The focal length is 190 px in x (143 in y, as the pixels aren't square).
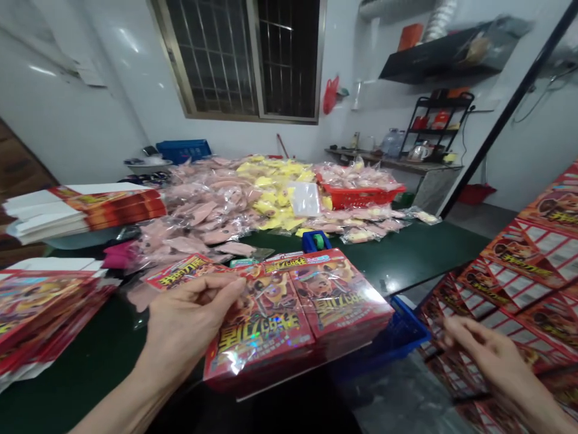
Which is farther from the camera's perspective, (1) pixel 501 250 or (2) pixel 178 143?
(2) pixel 178 143

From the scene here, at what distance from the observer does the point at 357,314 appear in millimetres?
215

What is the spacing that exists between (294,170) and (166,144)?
47.16 inches

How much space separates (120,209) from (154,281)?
29.8cm

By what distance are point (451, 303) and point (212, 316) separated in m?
0.794

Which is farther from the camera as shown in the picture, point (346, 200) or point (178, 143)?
point (178, 143)

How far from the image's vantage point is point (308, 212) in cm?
66.2

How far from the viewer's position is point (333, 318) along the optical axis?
8.27 inches

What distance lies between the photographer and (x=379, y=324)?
8.85 inches

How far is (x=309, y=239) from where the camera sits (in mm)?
506

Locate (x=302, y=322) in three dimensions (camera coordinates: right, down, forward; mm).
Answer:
(16, 157, 214)

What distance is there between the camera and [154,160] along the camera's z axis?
50.07 inches

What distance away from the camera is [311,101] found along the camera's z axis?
90.66 inches

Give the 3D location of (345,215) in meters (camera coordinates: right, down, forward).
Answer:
(0.195, -0.005, 0.638)

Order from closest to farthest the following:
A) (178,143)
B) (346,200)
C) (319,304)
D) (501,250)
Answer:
(319,304) → (501,250) → (346,200) → (178,143)

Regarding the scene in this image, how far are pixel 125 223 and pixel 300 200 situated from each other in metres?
0.495

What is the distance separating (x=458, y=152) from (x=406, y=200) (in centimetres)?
77.9

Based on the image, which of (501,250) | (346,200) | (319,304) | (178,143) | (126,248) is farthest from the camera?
(178,143)

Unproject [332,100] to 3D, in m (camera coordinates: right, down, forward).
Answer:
(0.503, -1.786, 2.155)

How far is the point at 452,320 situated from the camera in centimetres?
23.1

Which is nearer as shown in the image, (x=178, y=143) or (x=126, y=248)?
(x=126, y=248)

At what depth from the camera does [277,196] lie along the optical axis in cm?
74.2

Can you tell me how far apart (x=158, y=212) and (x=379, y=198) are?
0.758m
